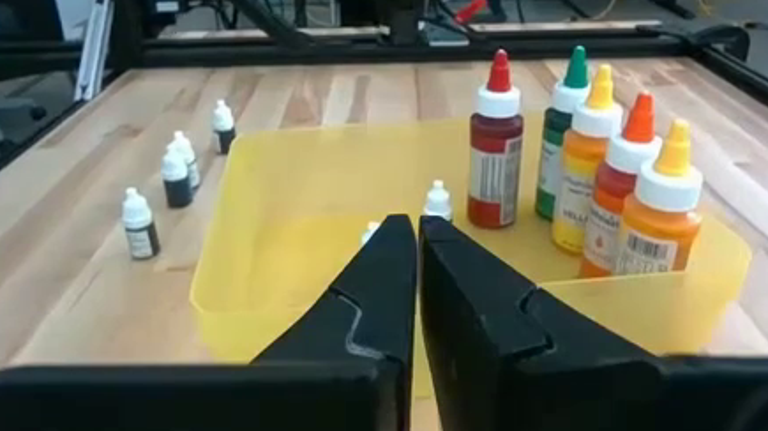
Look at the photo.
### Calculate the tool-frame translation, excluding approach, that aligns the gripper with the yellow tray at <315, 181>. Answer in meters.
left by 0.049, then down by 0.109

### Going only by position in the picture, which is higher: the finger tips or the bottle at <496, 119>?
the bottle at <496, 119>

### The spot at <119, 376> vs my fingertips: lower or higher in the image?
lower

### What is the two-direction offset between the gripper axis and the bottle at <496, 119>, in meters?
right by 0.070, then down by 0.055

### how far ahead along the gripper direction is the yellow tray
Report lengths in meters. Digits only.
0.279

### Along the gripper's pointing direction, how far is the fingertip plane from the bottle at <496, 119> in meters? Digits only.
0.252

